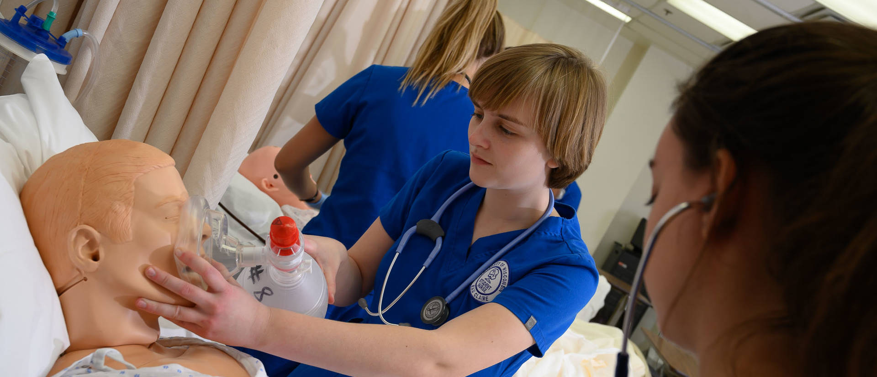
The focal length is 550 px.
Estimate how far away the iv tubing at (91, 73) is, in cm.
143.4
